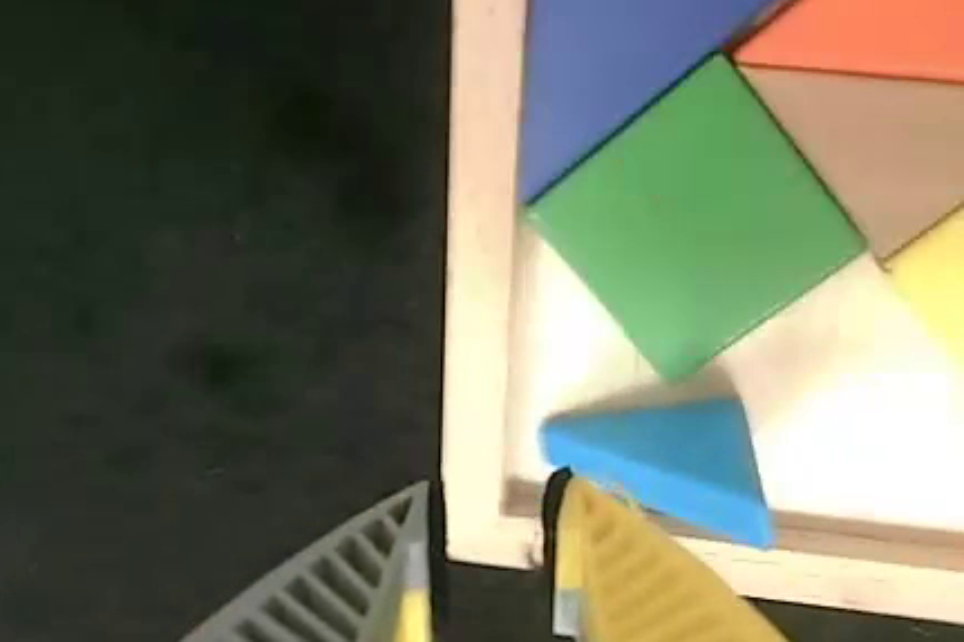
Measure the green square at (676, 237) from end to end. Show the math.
Actual span ≈ 3.5 cm
Edges: (600, 296), (794, 148)
Span in pixels = √((794 − 600)² + (296 − 148)²) = 244 px
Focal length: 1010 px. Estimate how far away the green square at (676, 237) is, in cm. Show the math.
Depth = focal length × actual span ÷ span in pixels = 1010 × 3.5 ÷ 244 = 14.5 cm
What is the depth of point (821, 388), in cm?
16.1
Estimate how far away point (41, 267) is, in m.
0.17
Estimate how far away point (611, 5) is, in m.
0.14
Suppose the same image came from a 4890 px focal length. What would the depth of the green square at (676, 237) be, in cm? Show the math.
Depth = focal length × actual span ÷ span in pixels = 4890 × 3.5 ÷ 244 = 70.1 cm
